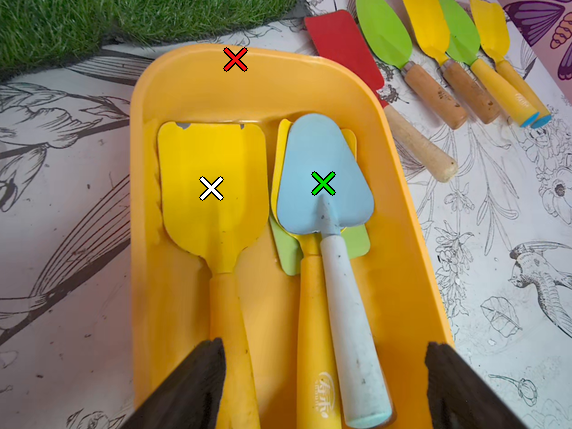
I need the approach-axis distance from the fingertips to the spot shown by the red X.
15.3 cm.
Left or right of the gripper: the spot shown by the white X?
Left.
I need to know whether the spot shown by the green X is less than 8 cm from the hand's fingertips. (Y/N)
N.
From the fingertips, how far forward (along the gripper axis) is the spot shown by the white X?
11.6 cm.
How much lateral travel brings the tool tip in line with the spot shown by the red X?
Left: 6.0 cm.
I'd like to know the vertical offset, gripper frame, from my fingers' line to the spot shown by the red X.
Up: 6.6 cm.
